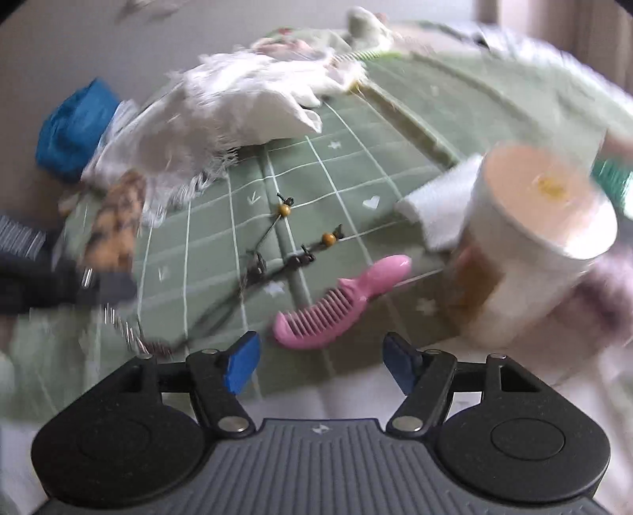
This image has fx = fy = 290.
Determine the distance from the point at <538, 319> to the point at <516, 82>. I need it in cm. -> approximately 51.1 centimetres
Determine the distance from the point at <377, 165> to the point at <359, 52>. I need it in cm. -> approximately 43.8 centimetres
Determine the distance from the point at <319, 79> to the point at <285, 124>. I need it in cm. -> approximately 13.6 centimetres
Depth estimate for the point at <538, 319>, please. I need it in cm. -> approximately 12.8 centimetres
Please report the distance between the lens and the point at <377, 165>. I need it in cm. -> approximately 26.6 centimetres
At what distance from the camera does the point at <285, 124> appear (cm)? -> approximately 26.0 centimetres
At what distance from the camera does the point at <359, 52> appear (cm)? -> approximately 50.8 centimetres
